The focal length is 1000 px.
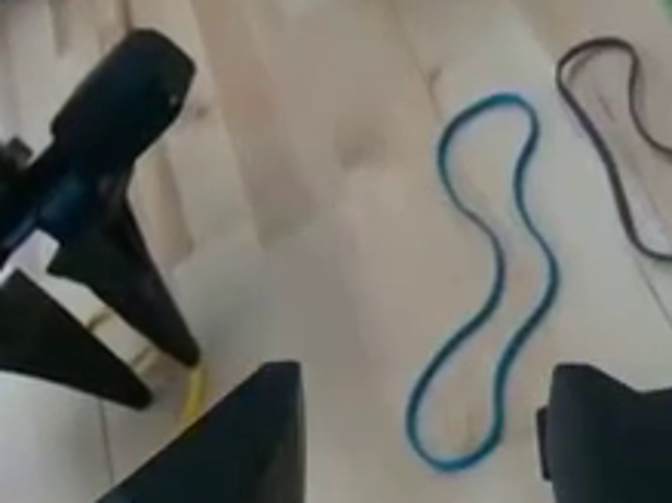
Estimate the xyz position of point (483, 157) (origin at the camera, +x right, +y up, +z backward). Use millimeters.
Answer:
(54, 34, -363)

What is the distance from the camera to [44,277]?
0.458 meters

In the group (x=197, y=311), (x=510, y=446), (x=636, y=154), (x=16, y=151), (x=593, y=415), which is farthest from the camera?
(x=197, y=311)

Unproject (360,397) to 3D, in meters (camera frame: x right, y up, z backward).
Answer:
(0.008, -0.050, -0.343)

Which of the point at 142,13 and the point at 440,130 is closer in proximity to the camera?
the point at 440,130

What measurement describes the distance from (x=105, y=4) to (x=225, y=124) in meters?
0.149

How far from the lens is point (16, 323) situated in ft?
1.172

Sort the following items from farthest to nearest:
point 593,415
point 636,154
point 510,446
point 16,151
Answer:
1. point 16,151
2. point 636,154
3. point 510,446
4. point 593,415

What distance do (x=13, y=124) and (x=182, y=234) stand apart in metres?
0.166

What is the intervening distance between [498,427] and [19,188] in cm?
17.9

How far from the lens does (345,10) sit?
0.441m

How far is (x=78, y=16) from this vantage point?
21.92 inches

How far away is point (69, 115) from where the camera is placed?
0.320 m

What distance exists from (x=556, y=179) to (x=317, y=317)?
100 millimetres

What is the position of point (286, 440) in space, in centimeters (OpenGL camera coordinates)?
(-0.4, -1.7, -8.9)

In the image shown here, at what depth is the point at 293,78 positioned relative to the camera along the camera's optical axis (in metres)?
0.438

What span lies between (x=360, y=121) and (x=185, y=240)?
0.091m

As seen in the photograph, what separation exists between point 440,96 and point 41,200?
0.156 metres

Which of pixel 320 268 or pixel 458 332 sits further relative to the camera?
pixel 320 268

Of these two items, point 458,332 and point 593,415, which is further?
point 458,332

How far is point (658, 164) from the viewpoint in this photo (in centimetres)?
32.4

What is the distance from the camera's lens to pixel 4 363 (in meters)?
0.355

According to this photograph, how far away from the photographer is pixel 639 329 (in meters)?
0.302
